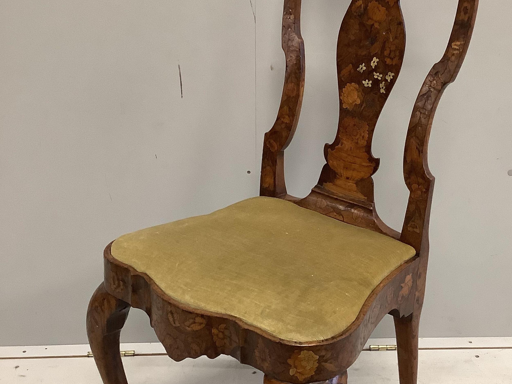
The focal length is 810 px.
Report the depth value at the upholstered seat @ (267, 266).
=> approx. 4.2 feet
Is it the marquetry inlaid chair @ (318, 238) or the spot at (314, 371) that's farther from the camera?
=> the marquetry inlaid chair @ (318, 238)
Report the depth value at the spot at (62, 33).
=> approx. 5.6 feet
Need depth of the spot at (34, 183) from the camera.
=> approx. 5.9 feet
